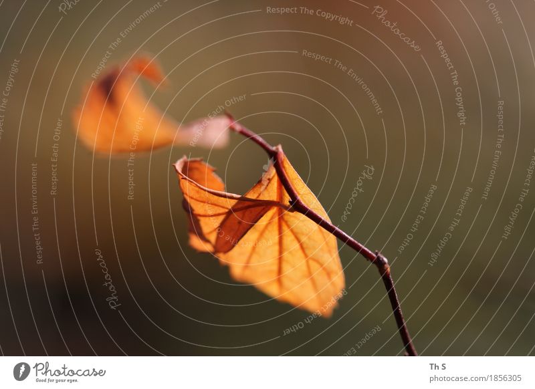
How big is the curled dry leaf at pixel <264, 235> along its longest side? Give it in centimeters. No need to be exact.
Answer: 6 cm
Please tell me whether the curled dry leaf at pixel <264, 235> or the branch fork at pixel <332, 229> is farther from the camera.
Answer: The curled dry leaf
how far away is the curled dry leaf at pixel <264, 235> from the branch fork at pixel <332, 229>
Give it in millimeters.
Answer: 34 mm
